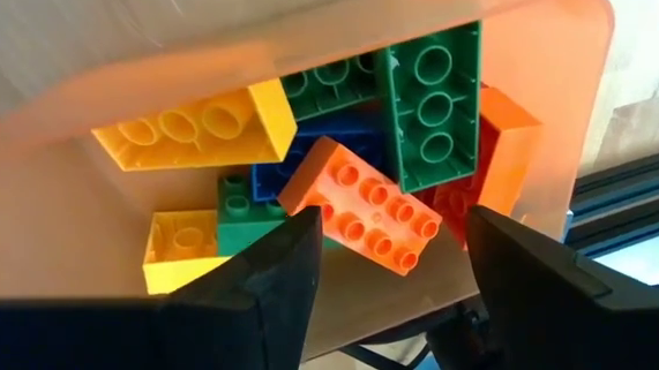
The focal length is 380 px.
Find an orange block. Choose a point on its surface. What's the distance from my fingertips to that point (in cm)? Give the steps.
Where the fingertips would meet: pixel (397, 231), depth ≈ 10.9 cm
Orange block: pixel (377, 220), depth ≈ 14.9 cm
Forward = object depth - fingertip depth = 14.9 - 10.9 = 4.0 cm
Right of the fingertips ≈ -0.4 cm
Down from the fingertips ≈ 0.3 cm
Straight-line distance = √(forward² + right² + down²) = √(4.0² + (-0.4)² + 0.3²) = 4.0 cm
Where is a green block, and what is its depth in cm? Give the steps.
Position in the image: (428, 67)
Edge pixels: (386, 116), (478, 101)
Apparent size = √((478 - 386)² + (116 - 101)²) = 93 px
Physical size ≈ 3.3 cm
Depth = focal length · physical size / apparent size = 380 · 3.3 / 93 = 13.5 cm
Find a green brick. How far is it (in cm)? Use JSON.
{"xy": [249, 218], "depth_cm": 15.1}
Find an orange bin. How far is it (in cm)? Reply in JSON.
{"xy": [75, 206], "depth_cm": 16.0}
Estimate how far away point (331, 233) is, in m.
0.14
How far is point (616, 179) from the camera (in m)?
0.26
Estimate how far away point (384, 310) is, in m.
0.17
